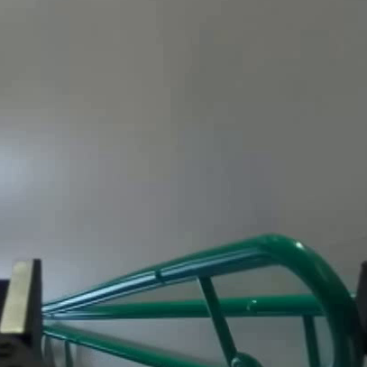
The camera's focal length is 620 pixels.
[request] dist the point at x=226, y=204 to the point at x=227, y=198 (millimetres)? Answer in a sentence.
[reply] The Euclidean distance from the point at x=226, y=204 to the point at x=227, y=198 measures 3 millimeters.
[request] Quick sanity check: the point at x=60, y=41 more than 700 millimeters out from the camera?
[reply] Nope.
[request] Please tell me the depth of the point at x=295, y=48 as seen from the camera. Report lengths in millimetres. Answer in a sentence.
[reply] The point at x=295, y=48 has a depth from the camera of 276 millimeters.
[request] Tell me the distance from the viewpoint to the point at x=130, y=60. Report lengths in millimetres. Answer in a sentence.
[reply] The range from the camera to the point at x=130, y=60 is 378 millimeters.
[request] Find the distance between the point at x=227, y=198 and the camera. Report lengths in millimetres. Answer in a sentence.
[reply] Looking through the camera, the point at x=227, y=198 is about 312 millimeters away.
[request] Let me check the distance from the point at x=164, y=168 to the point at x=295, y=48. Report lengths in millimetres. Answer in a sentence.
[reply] The vector from the point at x=164, y=168 to the point at x=295, y=48 has a length of 107 millimeters.
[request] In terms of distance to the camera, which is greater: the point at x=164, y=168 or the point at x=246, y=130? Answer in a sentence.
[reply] Seen from the camera, of the point at x=164, y=168 and the point at x=246, y=130 the further one is the point at x=164, y=168.
